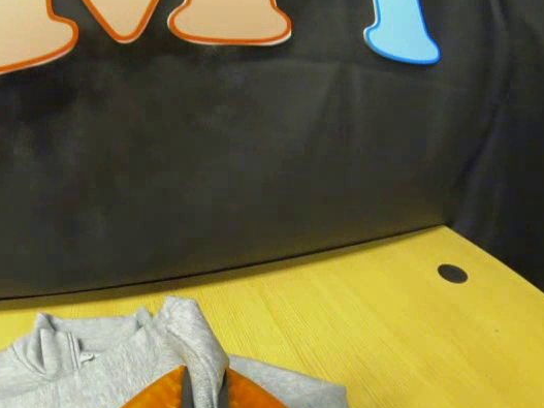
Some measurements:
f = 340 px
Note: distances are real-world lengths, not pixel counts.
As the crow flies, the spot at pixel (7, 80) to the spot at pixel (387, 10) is 0.480 m.
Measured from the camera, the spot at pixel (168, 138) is 0.316 m away.
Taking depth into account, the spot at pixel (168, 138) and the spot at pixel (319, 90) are 0.187 m apart.
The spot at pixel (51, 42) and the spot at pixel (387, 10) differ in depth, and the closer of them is the spot at pixel (51, 42).
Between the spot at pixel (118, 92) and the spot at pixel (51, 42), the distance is 0.092 m.
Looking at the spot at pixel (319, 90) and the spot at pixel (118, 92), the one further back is the spot at pixel (319, 90).
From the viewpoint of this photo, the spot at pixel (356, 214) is 0.497 m away.
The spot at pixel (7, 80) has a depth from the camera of 0.216 m.
